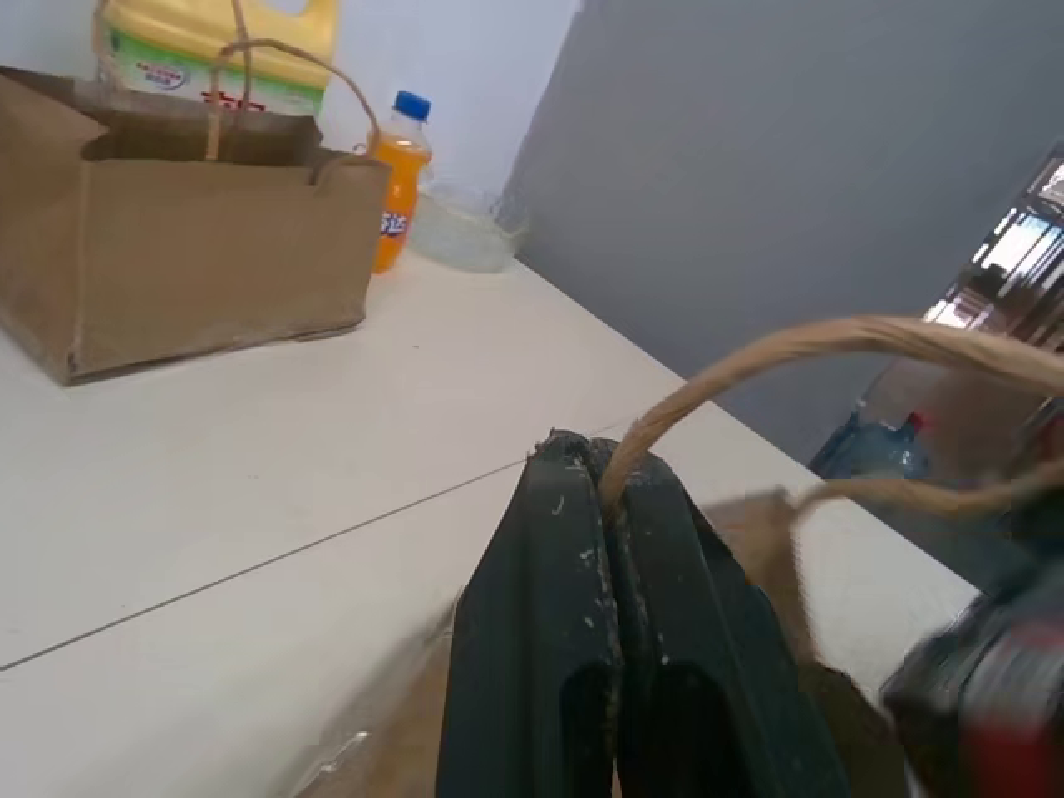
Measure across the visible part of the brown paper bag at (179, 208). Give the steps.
Actual size ≈ 15.4 cm
Edges: (155, 359), (197, 103)
Apparent size = sqrt((197 - 155)^2 + (359 - 103)^2) = 259 px
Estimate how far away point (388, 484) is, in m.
0.381
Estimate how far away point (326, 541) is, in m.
0.330
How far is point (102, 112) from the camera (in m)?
0.340
